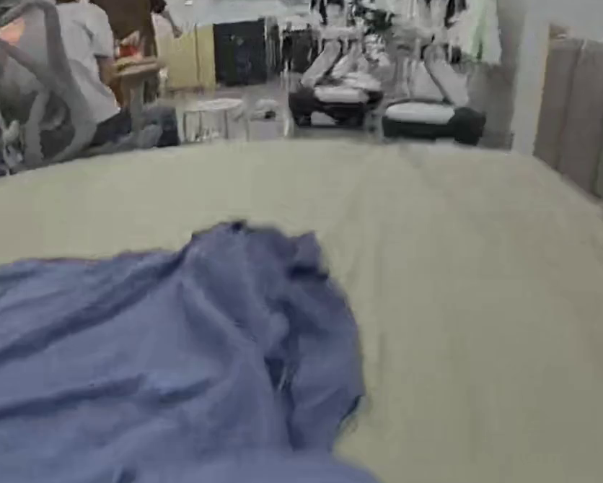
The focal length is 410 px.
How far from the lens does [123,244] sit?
549 millimetres

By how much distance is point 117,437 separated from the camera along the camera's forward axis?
0.836ft

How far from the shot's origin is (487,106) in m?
3.227

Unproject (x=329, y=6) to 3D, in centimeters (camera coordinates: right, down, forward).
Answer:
(21.3, -204.3, 323.6)

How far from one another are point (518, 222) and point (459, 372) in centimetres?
37.9

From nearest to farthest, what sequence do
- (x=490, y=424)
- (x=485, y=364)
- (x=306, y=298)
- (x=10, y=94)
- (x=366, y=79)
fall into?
1. (x=490, y=424)
2. (x=485, y=364)
3. (x=306, y=298)
4. (x=10, y=94)
5. (x=366, y=79)

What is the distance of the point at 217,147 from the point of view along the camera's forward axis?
1046mm

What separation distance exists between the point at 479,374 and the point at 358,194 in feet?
1.380

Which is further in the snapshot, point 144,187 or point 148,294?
point 144,187

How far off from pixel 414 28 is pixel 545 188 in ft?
7.173

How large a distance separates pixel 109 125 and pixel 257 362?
1.423m

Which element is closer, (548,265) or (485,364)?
(485,364)

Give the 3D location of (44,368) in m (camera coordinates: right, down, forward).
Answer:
(-0.240, 0.102, 0.320)

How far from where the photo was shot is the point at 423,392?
0.958ft

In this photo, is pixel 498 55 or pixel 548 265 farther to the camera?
pixel 498 55

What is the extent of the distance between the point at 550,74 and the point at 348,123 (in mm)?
2828

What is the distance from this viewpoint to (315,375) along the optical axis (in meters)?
0.309

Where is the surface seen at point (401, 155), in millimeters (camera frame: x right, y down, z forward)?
(224, -203, 926)

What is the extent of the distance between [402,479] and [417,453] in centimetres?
2.4

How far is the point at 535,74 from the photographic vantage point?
8.301 ft

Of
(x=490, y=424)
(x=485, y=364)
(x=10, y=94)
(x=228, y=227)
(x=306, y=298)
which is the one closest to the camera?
(x=490, y=424)

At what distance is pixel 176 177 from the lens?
0.816 metres

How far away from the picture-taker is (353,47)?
3.551 metres
